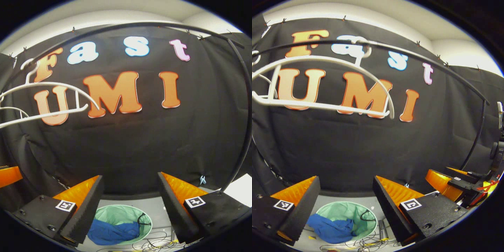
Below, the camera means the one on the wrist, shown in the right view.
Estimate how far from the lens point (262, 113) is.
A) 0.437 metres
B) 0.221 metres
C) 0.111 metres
A
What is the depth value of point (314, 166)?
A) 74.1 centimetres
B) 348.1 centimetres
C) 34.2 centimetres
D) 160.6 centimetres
A
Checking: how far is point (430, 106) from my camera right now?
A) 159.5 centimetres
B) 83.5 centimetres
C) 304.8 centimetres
B
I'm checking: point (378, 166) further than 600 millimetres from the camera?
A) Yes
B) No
A
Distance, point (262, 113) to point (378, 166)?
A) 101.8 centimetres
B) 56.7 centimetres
A
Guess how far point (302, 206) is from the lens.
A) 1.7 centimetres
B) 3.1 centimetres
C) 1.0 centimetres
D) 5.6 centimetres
D
